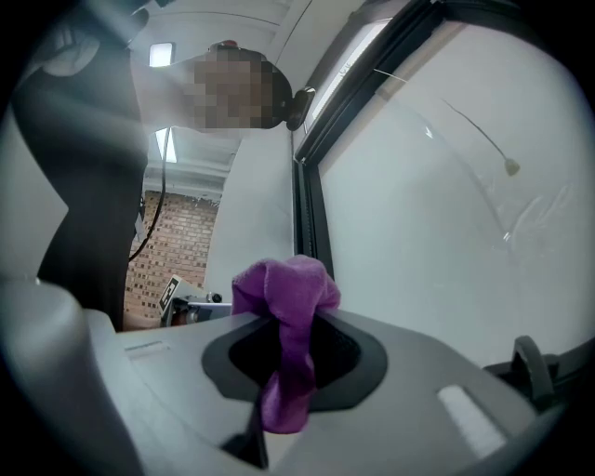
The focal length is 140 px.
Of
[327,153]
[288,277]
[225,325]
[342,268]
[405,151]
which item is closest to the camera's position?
[225,325]

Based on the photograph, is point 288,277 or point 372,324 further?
point 288,277

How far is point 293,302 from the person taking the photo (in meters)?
0.085

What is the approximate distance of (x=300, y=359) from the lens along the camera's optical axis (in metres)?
0.084

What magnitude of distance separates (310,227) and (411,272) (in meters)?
0.326

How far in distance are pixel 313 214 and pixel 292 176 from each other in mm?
281

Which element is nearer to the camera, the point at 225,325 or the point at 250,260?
the point at 225,325

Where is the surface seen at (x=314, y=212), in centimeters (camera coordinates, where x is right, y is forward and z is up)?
(5.8, 50.3, 9.1)

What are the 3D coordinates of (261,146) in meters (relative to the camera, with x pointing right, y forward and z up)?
(-0.203, 0.681, 0.500)

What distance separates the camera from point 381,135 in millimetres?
329

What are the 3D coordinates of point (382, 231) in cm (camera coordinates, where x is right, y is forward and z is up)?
(20.8, 31.8, 1.3)

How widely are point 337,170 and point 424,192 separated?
0.342 metres

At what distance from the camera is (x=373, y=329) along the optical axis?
6.1cm

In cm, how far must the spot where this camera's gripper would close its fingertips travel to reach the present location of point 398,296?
27.1

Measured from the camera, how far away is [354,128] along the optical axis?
0.432 metres

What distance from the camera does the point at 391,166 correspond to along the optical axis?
304 millimetres

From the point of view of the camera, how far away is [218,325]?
62 mm

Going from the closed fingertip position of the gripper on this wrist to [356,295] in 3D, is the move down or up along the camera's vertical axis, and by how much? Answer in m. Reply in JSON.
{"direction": "down", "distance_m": 0.102}

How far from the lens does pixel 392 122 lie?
0.290 m

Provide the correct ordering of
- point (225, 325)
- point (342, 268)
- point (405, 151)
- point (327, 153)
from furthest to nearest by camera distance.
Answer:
1. point (327, 153)
2. point (342, 268)
3. point (405, 151)
4. point (225, 325)

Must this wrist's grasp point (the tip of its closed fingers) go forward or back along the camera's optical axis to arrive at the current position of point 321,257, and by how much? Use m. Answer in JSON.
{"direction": "forward", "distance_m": 0.332}

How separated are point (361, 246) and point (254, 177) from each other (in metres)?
0.517

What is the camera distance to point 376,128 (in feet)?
1.126

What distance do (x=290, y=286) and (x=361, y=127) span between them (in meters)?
0.575

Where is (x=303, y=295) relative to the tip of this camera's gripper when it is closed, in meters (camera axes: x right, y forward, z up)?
(0.010, -0.020, 0.016)

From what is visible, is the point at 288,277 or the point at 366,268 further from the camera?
the point at 366,268

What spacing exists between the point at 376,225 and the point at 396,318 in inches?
8.86
